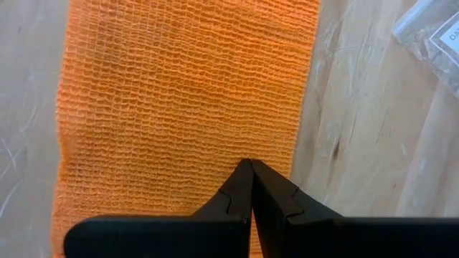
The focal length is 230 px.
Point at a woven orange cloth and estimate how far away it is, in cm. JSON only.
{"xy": [183, 74], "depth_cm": 9.7}
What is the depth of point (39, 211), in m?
0.089
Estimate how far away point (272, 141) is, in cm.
11.0
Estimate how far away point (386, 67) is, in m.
0.120
